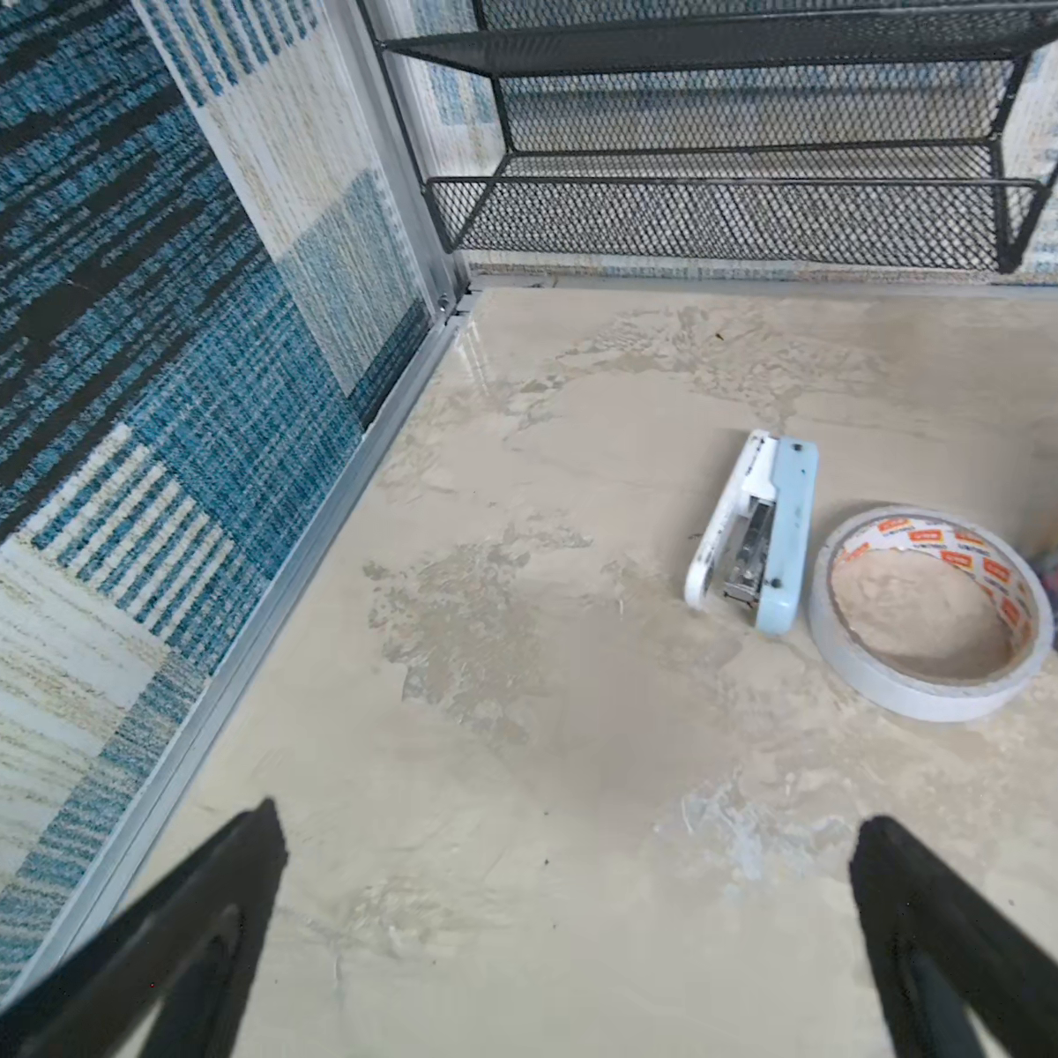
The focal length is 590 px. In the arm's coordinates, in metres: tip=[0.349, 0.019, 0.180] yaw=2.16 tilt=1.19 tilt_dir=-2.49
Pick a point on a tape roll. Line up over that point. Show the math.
Tape roll: at (890, 526)
Spot straight below the gripper: (642, 968)
Gap right in the picture ≈ 0.133 m
Gap up in the picture ≈ 0.158 m
Picture right, in the arm's axes = (cos(yaw), sin(yaw)) = (cos(2.16), sin(2.16)) = (-0.556, 0.831)
Picture up, in the arm's axes = (-sin(yaw), cos(yaw)) = (-0.831, -0.556)
Move = gap right * picture right + gap up * picture up = 0.133 * (-0.556, 0.831) + 0.158 * (-0.831, -0.556) = (-0.205, 0.023) m
Goal = tip + move = (0.349, 0.019) + (-0.205, 0.023) = (0.144, 0.042) m
Distance to move = sqrt((-0.205)^2 + 0.023^2) = 0.206 m
Lined up before moving (within 0.02 m)? 0.206 >= 0.02, so no
